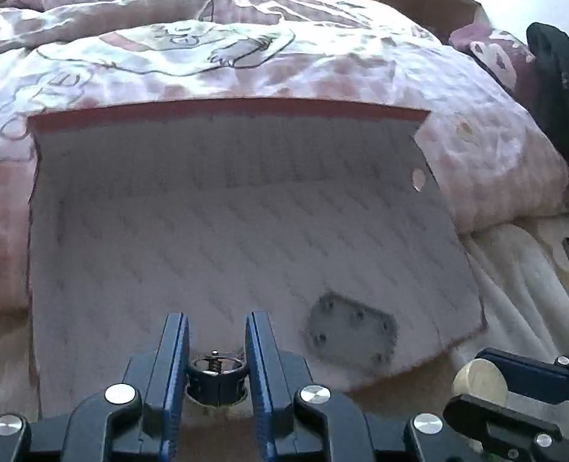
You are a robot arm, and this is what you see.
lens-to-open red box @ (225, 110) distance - 21 centimeters.
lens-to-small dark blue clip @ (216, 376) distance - 10 centimeters.
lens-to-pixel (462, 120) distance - 40 centimeters.
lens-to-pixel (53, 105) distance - 25 centimeters.
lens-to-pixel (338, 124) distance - 25 centimeters.
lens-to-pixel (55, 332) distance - 18 centimeters.
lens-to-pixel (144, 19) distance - 43 centimeters.
